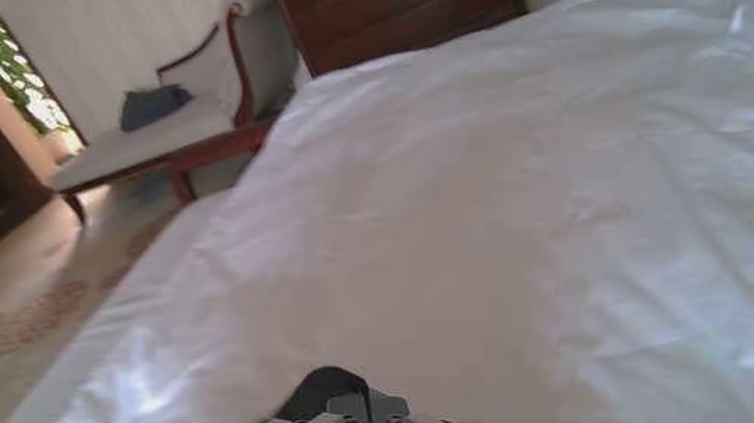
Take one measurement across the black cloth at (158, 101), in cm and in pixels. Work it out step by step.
Physical size ≈ 43.7 cm
Edges: (121, 114), (188, 92)
Size in the image = √((188 - 121)² + (114 - 92)²) = 71 px
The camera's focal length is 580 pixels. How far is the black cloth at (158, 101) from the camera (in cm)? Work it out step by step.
Depth = focal length · physical size / size in the image = 580 · 43.7 / 71 = 357.0 cm
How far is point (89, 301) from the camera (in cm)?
269.9
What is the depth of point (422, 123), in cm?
104.3
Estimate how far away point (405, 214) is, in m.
0.813
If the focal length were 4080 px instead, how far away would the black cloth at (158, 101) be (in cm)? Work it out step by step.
Depth = focal length · physical size / size in the image = 4080 · 43.7 / 71 = 2511.2 cm
